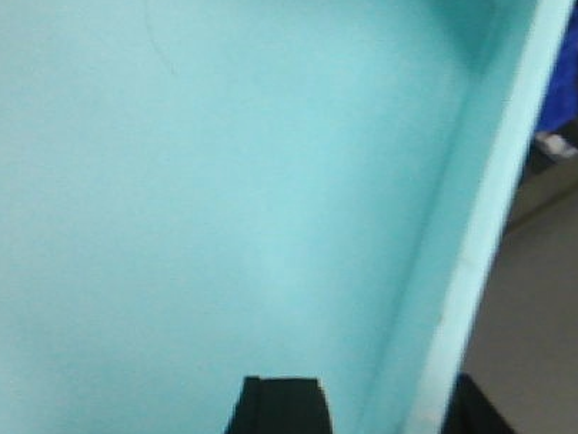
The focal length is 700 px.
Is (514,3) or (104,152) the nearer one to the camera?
(514,3)

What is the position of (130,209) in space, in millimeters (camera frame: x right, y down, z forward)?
(-42, -2, 194)

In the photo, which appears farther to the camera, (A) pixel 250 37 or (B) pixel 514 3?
(A) pixel 250 37

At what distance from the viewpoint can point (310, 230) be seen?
184 millimetres

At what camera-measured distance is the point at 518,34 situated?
127mm

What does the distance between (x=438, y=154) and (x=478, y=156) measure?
57mm

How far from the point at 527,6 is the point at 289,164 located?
0.08 meters

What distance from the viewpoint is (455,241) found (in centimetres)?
11.3

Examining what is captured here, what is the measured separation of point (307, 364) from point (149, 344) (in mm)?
41

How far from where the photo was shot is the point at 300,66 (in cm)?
19.6

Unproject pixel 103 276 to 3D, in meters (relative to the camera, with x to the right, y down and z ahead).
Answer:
(-0.048, 0.015, 0.189)

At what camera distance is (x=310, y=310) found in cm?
17.7

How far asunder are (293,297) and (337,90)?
0.06m

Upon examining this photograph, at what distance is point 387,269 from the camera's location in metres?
0.18

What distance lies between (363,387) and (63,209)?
9.7cm

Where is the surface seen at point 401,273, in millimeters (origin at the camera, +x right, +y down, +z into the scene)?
(28, 14, 175)

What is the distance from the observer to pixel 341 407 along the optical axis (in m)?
0.17

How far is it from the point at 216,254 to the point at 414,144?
59 millimetres

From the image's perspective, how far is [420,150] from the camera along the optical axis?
0.18 m

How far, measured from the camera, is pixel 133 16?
0.675 ft
